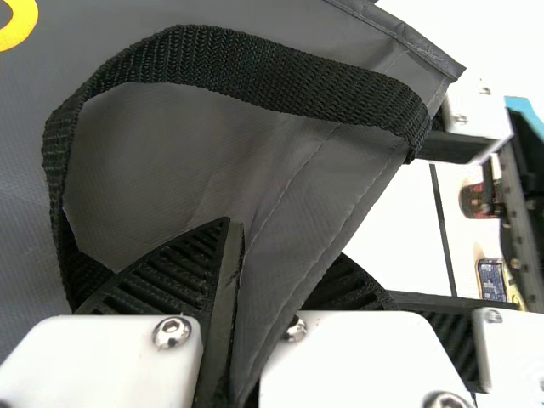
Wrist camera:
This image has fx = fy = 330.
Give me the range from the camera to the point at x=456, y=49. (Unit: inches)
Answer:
22.3 in
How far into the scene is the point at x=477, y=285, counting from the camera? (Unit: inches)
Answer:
22.0 in
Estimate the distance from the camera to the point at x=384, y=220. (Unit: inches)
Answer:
18.2 in
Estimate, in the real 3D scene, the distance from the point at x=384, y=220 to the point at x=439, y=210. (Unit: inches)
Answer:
5.3 in
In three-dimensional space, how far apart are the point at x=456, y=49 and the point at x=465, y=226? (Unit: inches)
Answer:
12.0 in
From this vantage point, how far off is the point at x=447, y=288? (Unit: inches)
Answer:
20.3 in
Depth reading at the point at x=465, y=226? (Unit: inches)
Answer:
22.3 in
